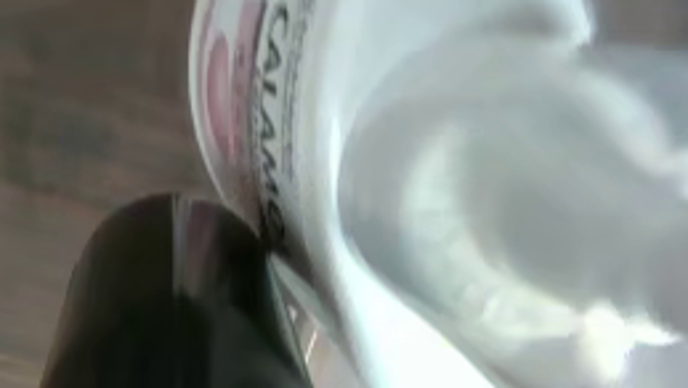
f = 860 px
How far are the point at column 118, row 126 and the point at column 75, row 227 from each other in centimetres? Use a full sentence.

The straight-line distance between the point at column 118, row 126 and the point at column 75, row 227 is 2.5 cm.

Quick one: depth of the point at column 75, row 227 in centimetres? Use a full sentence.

The point at column 75, row 227 has a depth from the camera of 18.8 cm.

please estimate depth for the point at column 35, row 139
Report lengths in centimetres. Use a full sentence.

In camera coordinates, the point at column 35, row 139 has a depth of 18.1 cm.

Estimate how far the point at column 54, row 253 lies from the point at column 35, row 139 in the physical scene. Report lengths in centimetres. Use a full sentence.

The Euclidean distance from the point at column 35, row 139 to the point at column 54, row 253 measures 2.7 cm.

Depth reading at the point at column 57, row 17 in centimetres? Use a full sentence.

The point at column 57, row 17 sits 17.6 cm from the camera.

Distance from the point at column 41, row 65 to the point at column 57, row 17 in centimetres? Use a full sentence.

The segment joining the point at column 57, row 17 and the point at column 41, row 65 has a length of 1.1 cm.

